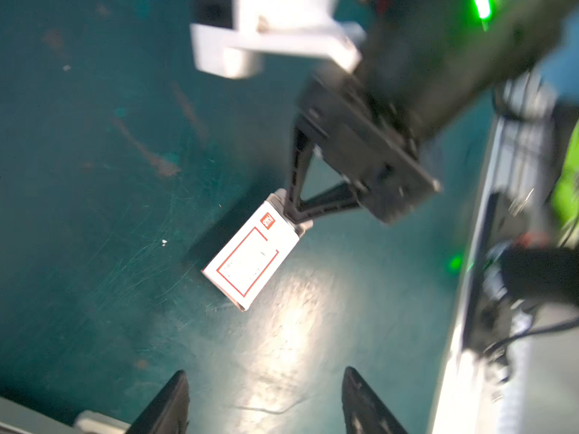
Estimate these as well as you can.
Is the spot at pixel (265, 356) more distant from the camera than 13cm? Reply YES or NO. YES
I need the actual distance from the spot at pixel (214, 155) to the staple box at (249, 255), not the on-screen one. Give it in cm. around 8.4cm
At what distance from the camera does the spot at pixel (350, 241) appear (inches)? around 9.4in
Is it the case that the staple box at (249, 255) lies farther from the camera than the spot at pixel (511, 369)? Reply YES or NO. NO
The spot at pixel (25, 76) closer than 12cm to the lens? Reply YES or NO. NO
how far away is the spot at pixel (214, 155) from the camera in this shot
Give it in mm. around 197mm
